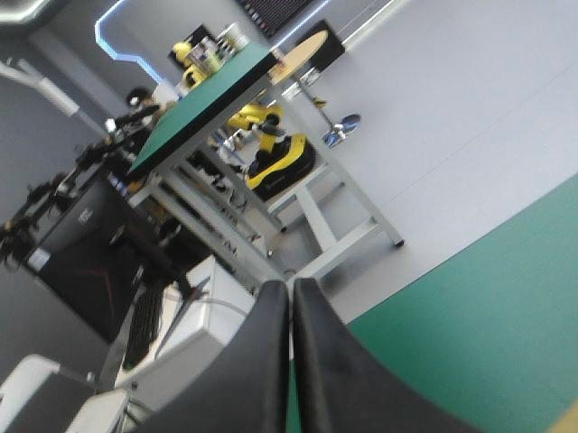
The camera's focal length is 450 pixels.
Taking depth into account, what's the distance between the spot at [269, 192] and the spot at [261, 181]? 0.4 feet
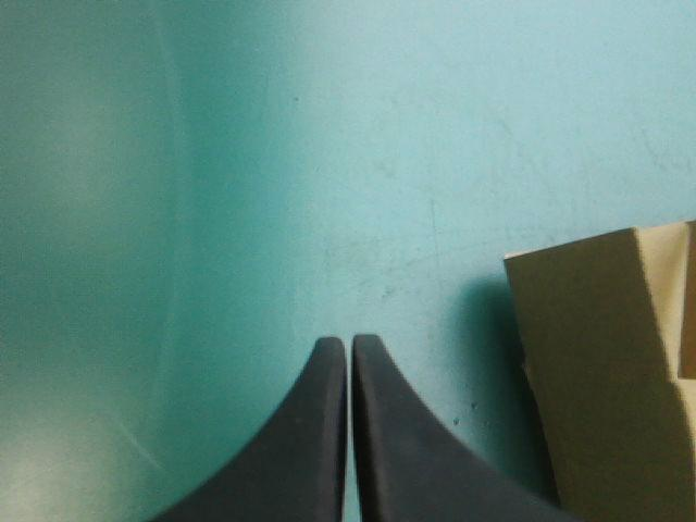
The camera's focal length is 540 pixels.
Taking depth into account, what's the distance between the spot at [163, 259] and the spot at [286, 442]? 0.8 feet
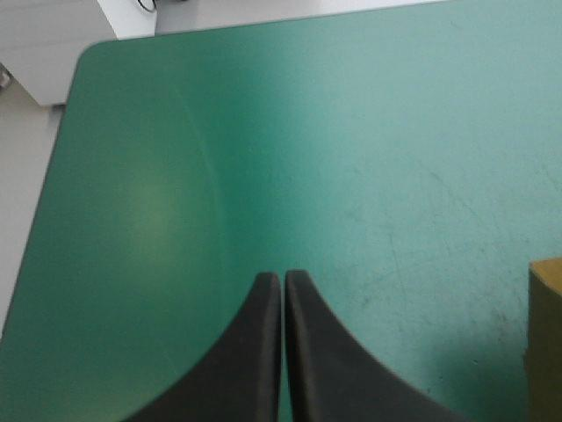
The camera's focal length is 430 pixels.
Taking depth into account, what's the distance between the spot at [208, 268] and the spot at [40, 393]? 0.5 feet
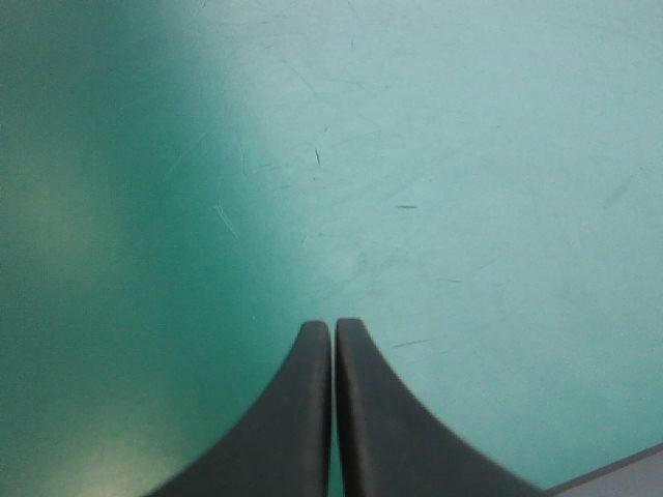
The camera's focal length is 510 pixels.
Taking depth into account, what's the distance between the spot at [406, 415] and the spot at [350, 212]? 0.5 feet
